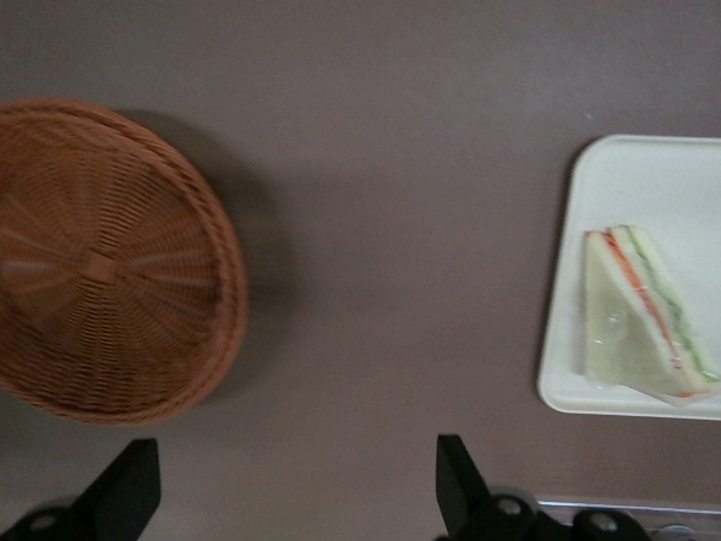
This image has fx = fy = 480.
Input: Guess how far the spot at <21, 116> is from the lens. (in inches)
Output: I'd estimate 14.5 in.
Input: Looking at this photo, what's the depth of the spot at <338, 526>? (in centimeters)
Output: I'd say 54.2 cm.
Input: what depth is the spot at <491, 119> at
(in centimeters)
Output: Depth: 39.8 cm.
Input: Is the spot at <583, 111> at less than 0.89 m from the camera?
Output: Yes
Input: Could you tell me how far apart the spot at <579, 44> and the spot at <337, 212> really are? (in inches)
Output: Roughly 9.4 in in a straight line.
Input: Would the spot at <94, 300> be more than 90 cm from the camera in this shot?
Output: No
